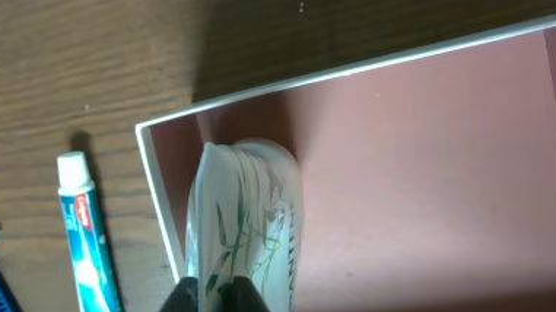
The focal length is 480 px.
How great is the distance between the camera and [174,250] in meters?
0.202

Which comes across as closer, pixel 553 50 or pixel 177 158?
pixel 177 158

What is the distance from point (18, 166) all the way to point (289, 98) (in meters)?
0.183

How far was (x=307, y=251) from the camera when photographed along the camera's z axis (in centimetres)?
28.9

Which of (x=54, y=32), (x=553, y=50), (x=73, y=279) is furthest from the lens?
(x=73, y=279)

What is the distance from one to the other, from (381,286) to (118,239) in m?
0.164

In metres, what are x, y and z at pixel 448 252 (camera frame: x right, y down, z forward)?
(0.094, 0.054, 0.282)

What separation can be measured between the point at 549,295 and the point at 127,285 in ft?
0.808

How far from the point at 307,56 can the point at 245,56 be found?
1.35 inches

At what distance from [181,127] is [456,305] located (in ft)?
0.612

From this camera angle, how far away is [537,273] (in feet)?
0.922

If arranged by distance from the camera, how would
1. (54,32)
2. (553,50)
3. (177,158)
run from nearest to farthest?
1. (177,158)
2. (553,50)
3. (54,32)

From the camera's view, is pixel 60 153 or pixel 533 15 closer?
pixel 533 15

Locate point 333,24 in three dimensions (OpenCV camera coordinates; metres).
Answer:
(0.029, -0.072, 0.262)

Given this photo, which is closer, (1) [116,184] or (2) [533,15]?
(2) [533,15]

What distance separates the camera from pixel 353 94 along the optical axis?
0.882 ft

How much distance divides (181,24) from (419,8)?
12.9 cm

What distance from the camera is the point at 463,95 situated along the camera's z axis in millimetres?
265

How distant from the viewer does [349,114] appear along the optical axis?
27.1cm

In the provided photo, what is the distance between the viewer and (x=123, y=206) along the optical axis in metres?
0.292

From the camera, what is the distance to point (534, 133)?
0.266 meters

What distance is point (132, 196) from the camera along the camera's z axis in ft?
0.952

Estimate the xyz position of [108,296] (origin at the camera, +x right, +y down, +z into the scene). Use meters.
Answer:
(-0.107, 0.089, 0.290)
